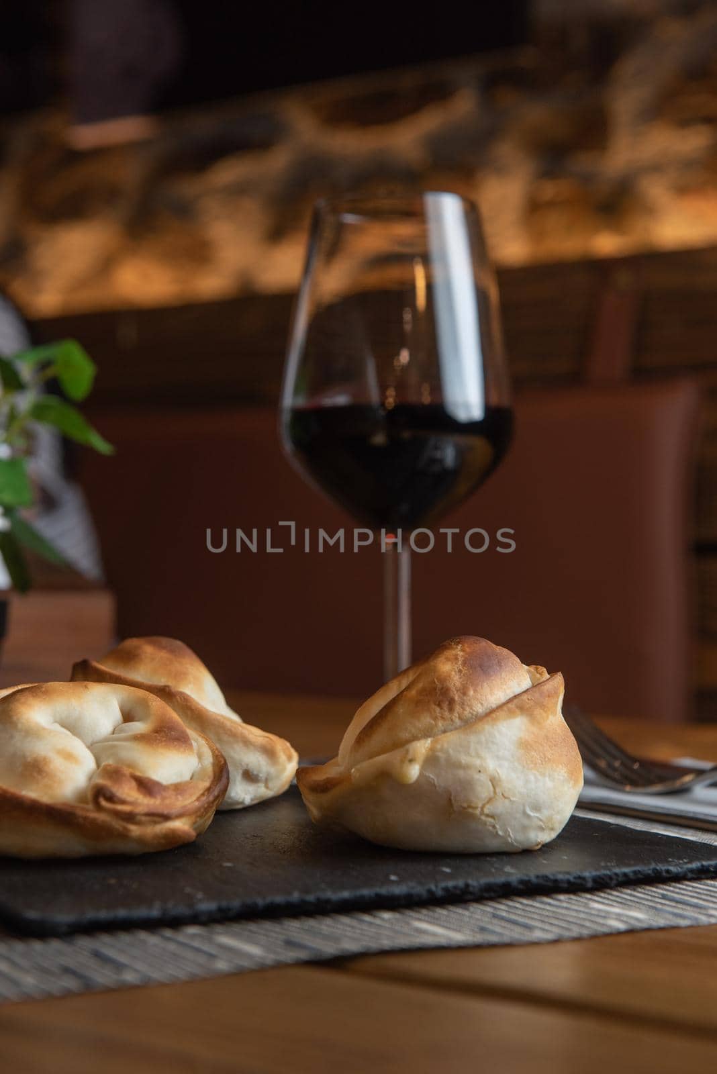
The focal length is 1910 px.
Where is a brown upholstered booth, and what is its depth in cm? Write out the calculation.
Position in the image: (331, 599)
Endpoints: (104, 544), (688, 561)
Apparent size = √((688 − 104)² + (561 − 544)²) = 584 px
Actual size ≈ 40.3 cm
Distance from the camera = focal length × actual size ÷ apparent size = 1910 × 40.3 ÷ 584 = 131.8 cm
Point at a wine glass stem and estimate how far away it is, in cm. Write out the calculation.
Position in the image: (396, 610)
Endpoints: (392, 678), (395, 545)
Apparent size = √((395 − 392)² + (678 − 545)²) = 133 px
Actual size ≈ 4.8 cm
Distance from the camera = focal length × actual size ÷ apparent size = 1910 × 4.8 ÷ 133 = 68.9 cm
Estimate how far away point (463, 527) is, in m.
1.320
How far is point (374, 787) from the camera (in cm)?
49.1
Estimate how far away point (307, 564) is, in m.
1.384
